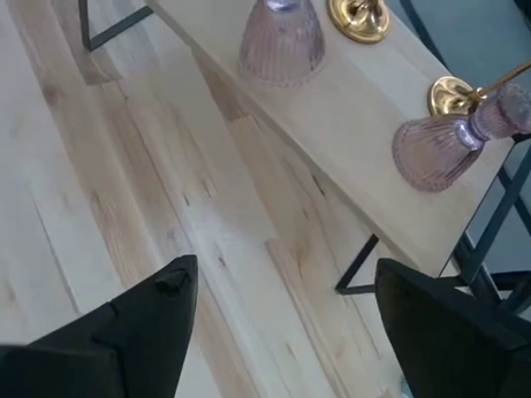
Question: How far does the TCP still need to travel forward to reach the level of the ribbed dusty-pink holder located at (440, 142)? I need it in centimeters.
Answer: Around 20.9 centimeters.

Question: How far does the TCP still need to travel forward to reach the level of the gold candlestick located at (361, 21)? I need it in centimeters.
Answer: Around 28.8 centimeters.

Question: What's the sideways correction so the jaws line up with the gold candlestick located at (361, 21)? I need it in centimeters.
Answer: Right 8.9 centimeters.

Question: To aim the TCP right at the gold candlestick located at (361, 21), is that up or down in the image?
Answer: Up.

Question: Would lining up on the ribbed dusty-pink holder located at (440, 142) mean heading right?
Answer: Yes.

